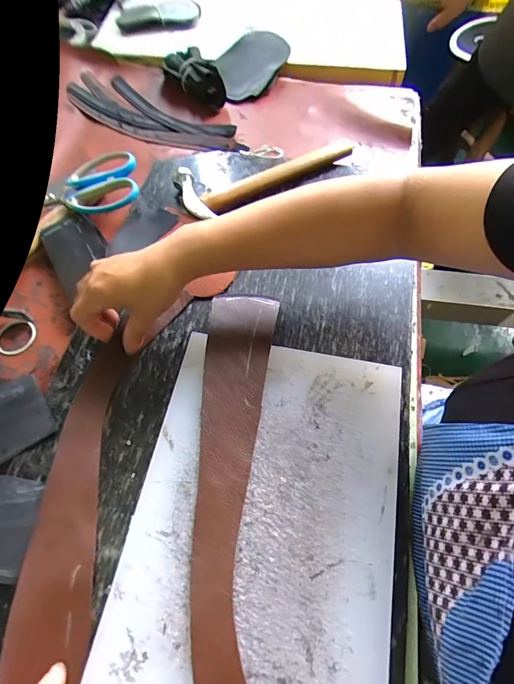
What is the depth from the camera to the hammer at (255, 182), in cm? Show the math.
Edges: (173, 183), (351, 154)
Actual span across the view ≈ 24.4 cm
Span in the image = √((351 - 173)² + (183 - 154)²) = 180 px
Focal length ≈ 360 px
Depth = focal length × actual span / span in the image = 360 × 24.4 / 180 = 48.8 cm
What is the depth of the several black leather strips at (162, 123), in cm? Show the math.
Edges: (80, 76), (248, 149)
Actual span across the view ≈ 28.9 cm
Span in the image = √((248 - 80)² + (149 - 76)²) = 183 px
Depth = focal length × actual span / span in the image = 360 × 28.9 / 183 = 56.9 cm
